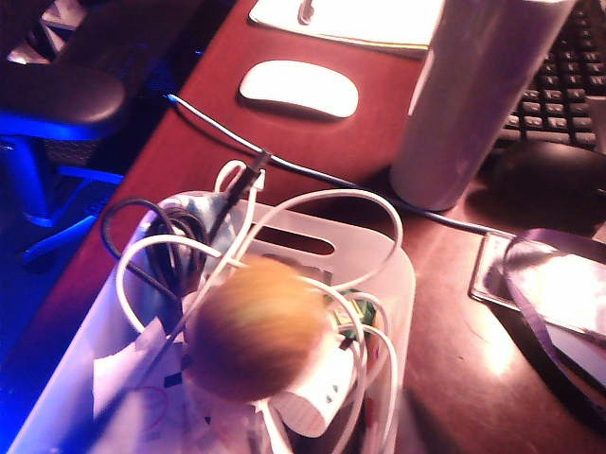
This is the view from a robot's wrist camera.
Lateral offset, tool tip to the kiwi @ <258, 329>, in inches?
0.5 in left

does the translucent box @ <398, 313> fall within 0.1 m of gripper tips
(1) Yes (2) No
(2)

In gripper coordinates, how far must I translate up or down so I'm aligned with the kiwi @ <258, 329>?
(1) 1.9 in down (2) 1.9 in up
(1)

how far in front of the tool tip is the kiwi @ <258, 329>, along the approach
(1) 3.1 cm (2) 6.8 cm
(2)

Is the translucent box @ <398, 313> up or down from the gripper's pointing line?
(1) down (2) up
(1)

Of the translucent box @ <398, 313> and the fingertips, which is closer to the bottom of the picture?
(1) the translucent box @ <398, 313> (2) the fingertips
(2)

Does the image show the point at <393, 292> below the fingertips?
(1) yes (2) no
(2)

